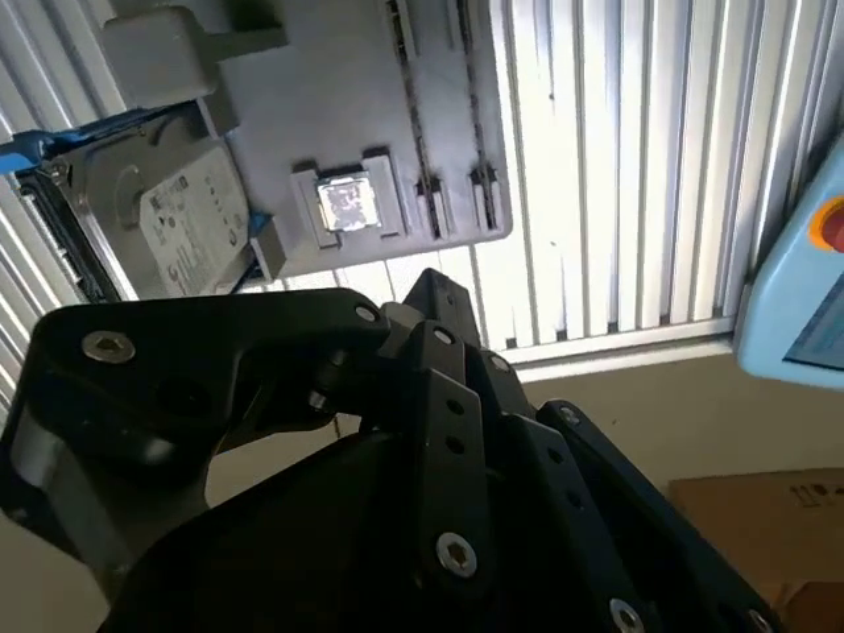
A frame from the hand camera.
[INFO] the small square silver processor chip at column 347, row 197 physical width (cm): 3.5
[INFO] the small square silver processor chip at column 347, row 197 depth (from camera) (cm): 33.2
